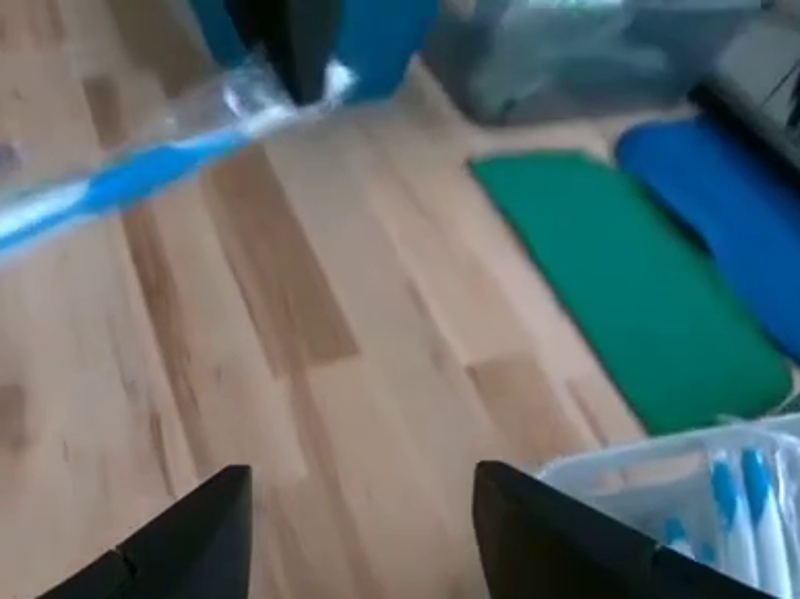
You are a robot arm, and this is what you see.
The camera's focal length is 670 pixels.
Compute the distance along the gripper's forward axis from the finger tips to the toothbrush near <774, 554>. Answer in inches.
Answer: 2.5 in
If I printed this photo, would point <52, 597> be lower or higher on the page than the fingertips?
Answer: Lower
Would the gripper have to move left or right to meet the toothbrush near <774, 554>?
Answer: Right
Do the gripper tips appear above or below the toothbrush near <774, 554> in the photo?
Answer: Above
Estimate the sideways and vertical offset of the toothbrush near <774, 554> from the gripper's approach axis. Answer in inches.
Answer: Right: 4.8 in, then down: 2.4 in
